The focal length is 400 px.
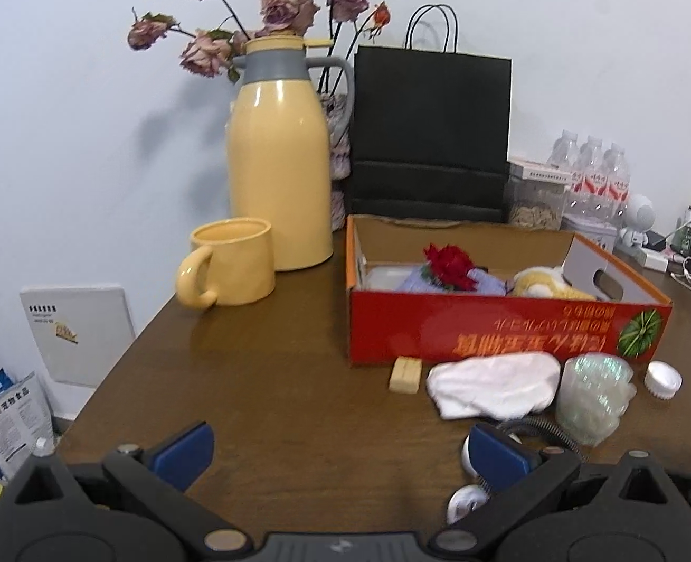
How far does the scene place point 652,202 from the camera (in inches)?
27.43

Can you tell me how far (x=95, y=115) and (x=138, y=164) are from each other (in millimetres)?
172

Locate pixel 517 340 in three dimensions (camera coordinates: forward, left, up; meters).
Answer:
(0.309, -0.146, -0.047)

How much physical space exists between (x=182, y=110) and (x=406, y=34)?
457 mm

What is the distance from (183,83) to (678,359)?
0.925m

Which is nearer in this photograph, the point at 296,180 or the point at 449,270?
the point at 449,270

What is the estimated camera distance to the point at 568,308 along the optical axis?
0.966 ft

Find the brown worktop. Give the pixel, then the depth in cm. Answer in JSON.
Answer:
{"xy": [263, 374], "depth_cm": 31.5}

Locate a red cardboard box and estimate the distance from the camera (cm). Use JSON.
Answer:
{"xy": [500, 331], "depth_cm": 30.6}

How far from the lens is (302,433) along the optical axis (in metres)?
0.254

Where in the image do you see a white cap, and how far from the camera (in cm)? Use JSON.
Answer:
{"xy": [662, 379], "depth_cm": 27.1}

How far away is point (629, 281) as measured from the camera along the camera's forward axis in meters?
0.370

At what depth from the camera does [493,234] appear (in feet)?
1.657

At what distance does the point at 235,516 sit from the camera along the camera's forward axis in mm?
188

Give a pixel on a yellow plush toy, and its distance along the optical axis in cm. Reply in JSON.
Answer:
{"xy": [548, 281], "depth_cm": 35.3}

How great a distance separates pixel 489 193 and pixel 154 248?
0.706 meters

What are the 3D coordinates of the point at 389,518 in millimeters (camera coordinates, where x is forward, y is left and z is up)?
(190, -26, -132)

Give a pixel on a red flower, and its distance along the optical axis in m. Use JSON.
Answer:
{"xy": [450, 265], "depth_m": 0.365}

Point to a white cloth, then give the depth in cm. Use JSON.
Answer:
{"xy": [495, 384], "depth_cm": 27.6}

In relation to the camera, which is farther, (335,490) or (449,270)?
(449,270)

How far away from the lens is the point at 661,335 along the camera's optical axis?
30.6 centimetres

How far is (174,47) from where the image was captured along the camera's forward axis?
0.643 metres

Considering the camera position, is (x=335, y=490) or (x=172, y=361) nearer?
(x=335, y=490)
